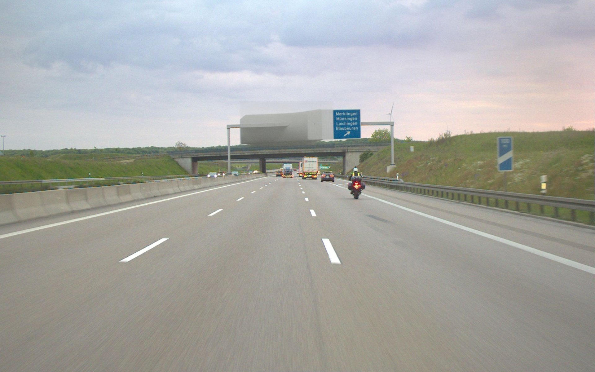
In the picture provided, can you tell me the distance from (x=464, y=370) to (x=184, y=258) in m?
10.4

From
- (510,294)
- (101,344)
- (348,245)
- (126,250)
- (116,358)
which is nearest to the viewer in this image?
(116,358)

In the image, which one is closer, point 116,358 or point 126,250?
point 116,358

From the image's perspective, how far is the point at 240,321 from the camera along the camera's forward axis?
34.8ft

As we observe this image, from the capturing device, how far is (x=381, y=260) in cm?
1771

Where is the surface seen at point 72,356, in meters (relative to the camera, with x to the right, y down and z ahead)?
(-1.79, 1.39, 8.55)

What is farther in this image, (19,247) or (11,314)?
(19,247)

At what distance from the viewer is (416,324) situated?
10.5 m

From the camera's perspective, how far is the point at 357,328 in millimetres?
10197

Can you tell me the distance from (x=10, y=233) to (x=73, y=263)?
759 centimetres

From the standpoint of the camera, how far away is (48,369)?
322 inches

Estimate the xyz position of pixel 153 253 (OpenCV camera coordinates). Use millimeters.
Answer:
(-2503, 1253, 18722)

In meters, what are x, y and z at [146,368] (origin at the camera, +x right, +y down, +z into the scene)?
(-1.14, 1.41, 8.13)

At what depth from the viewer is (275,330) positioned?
10046 mm

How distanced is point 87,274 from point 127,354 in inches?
267

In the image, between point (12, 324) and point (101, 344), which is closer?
point (101, 344)

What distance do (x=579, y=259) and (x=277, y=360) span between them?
11084mm

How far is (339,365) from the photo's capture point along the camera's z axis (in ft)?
27.0

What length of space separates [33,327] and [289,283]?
472 cm

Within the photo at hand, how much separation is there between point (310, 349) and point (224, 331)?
1221 millimetres

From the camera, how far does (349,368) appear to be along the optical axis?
27.1 ft

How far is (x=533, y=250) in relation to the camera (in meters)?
20.3

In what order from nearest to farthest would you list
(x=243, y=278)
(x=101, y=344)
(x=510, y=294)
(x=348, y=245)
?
(x=101, y=344), (x=510, y=294), (x=243, y=278), (x=348, y=245)
